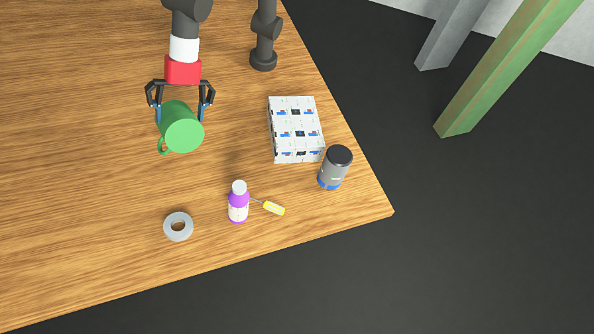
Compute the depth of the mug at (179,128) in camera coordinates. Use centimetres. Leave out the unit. 79.1
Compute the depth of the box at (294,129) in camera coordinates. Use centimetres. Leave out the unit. 96.6
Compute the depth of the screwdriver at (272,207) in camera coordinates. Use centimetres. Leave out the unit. 88.9
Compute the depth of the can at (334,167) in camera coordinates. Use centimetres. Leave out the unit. 87.2
